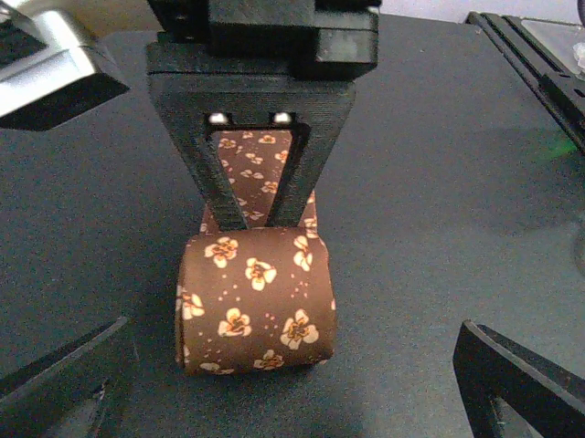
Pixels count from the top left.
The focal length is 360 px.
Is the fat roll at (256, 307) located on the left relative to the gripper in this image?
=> yes
